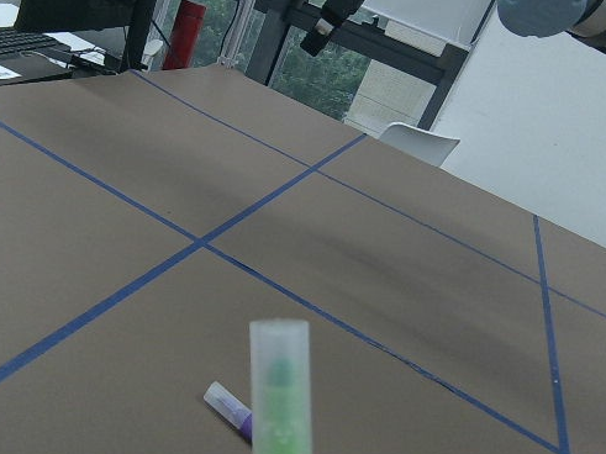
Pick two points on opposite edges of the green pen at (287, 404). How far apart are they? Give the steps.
Real size ~ 1.5 cm
Endpoints: (252, 406), (310, 404)
Apparent size = sqrt((310 - 252)**2 + (406 - 404)**2) = 58 px
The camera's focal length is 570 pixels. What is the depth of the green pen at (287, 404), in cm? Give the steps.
Distance from the camera = focal length * real size / apparent size = 570 * 1.5 / 58 = 14.7 cm
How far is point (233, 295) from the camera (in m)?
0.558
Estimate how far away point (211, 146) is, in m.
0.904
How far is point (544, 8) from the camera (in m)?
0.524
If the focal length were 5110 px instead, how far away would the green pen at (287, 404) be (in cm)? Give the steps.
Distance from the camera = focal length * real size / apparent size = 5110 * 1.5 / 58 = 132.2 cm
